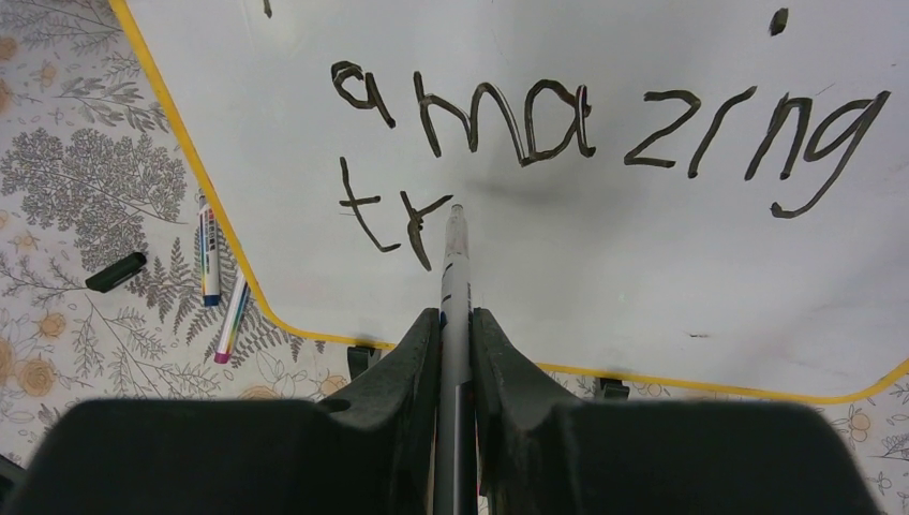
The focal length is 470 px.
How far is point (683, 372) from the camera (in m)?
0.258
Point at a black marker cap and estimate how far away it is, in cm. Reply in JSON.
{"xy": [124, 268], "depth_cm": 32.6}
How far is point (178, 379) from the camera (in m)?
0.324
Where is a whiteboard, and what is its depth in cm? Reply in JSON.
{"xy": [657, 279], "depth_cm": 21.0}
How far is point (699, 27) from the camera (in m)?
0.137
